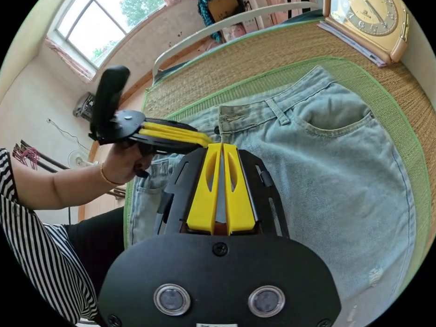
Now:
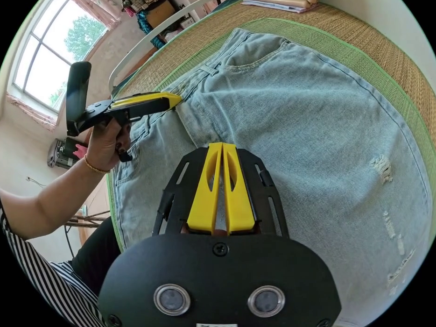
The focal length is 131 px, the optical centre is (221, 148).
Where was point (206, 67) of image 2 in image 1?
[273, 104]
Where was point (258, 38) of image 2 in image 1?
[343, 93]
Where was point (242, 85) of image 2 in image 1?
[312, 154]
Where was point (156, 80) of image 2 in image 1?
[207, 87]
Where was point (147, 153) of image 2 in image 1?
hidden
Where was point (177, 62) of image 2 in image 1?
[236, 74]
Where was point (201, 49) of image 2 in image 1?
[269, 71]
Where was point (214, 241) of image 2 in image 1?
on the gripper
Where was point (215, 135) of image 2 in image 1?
hidden
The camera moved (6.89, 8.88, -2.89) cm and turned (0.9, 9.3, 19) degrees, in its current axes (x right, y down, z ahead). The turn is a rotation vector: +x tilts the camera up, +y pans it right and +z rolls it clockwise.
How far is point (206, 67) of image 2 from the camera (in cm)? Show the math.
Same point in image 1: (273, 104)
Lens distortion: too large to triangulate
Estimated depth ≈ 28.2 cm
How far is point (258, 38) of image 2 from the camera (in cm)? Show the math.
Same point in image 1: (343, 93)
Lens distortion: too large to triangulate
Estimated depth ≈ 23.2 cm
